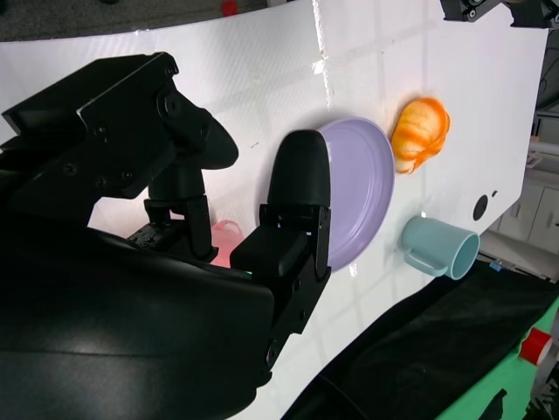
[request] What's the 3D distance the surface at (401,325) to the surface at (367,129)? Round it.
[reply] Roughly 27 in
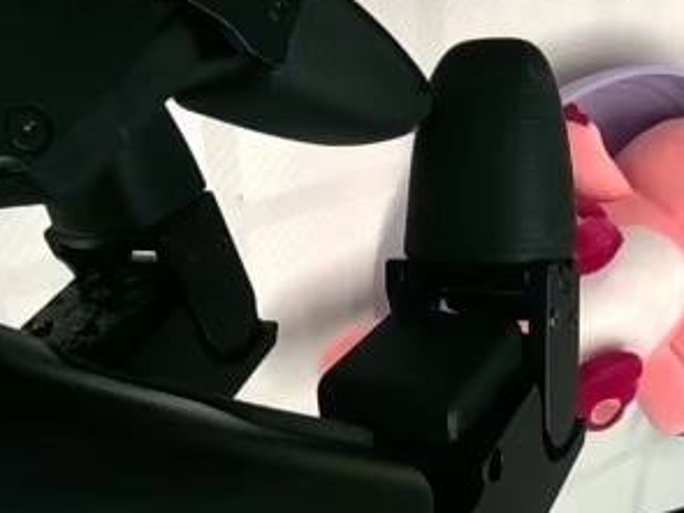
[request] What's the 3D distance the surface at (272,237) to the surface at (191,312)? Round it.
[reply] Roughly 10 in
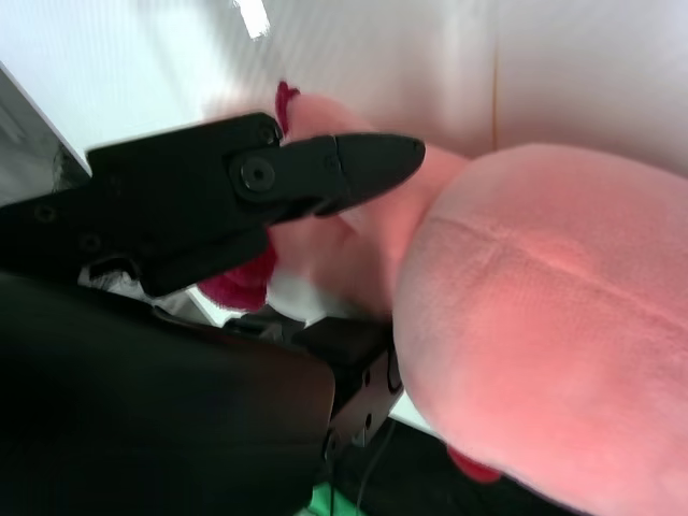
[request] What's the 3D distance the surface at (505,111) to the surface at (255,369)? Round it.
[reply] Roughly 5 in
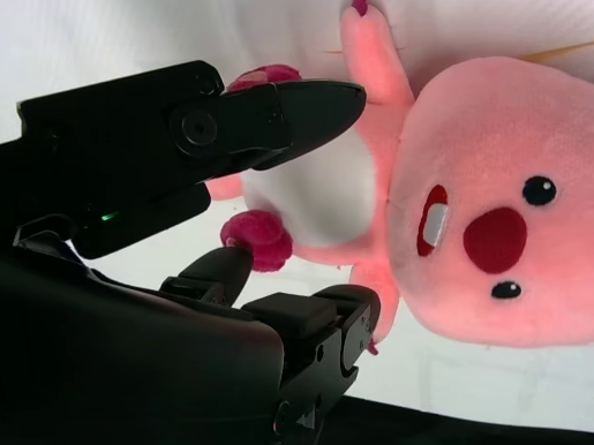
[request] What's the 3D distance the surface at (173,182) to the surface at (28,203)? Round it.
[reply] Roughly 1 in
